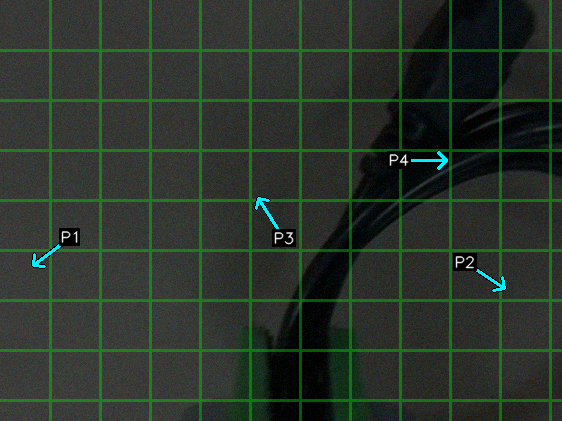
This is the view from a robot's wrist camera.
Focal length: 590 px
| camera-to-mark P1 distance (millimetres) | 188 |
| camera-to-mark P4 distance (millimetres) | 134 |
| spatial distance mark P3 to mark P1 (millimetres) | 81 |
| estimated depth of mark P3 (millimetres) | 176 |
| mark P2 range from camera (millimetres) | 181 |
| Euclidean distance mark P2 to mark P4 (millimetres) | 69 |
